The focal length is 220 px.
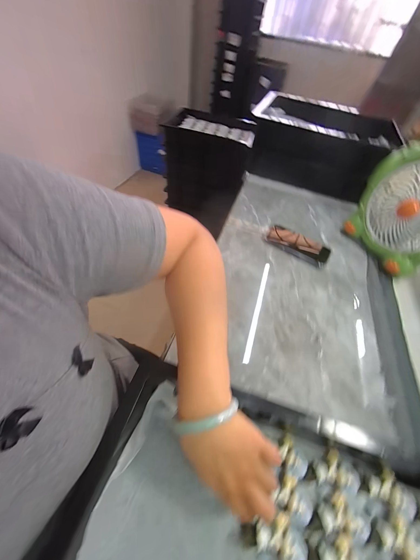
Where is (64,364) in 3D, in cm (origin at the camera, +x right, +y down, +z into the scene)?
(-11.4, 6.6, 16.9)

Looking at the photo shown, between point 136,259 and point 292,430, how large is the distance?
29.7 centimetres

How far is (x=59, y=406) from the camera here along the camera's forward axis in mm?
162

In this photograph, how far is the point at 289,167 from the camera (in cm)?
71.8

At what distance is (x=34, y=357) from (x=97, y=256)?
8.3cm

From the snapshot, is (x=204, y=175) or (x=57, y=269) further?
(x=204, y=175)

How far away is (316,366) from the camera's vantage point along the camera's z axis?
14.97 inches

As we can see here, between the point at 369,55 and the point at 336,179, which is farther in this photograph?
the point at 369,55

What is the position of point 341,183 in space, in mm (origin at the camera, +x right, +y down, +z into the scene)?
(408, -301, 669)

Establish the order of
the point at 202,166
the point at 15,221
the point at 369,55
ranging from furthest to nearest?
the point at 369,55, the point at 202,166, the point at 15,221

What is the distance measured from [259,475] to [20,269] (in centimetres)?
27.1

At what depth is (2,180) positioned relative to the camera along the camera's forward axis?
125 millimetres

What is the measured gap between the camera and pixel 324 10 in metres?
1.696

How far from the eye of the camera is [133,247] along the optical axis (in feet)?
0.643

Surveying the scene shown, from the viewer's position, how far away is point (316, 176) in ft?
2.284

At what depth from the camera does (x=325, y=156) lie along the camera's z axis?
63.8cm

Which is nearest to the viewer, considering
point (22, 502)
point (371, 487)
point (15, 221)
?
point (15, 221)

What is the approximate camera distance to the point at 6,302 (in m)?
0.133

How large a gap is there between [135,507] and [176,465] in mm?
56

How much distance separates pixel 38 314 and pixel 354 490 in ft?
1.259

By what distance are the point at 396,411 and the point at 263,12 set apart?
2700 millimetres

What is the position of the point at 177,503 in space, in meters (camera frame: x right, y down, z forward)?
(-0.038, 0.260, 0.252)

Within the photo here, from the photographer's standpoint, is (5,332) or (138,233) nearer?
(5,332)
